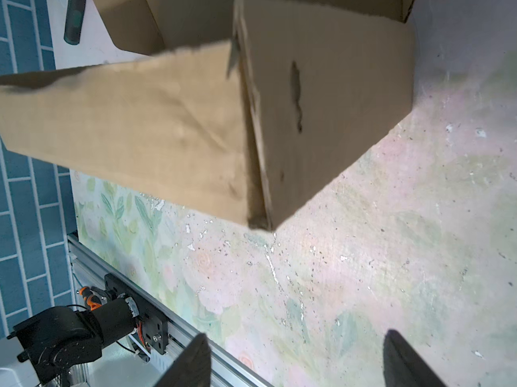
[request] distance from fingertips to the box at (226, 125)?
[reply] 7.4 centimetres away.
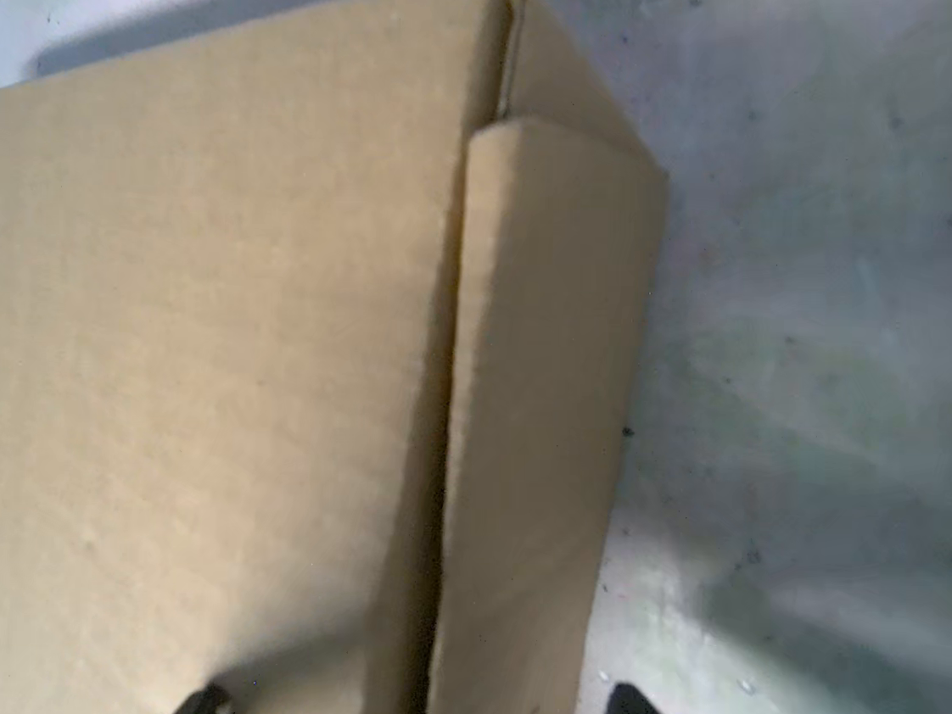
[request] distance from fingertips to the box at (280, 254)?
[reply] 7.2 centimetres away.
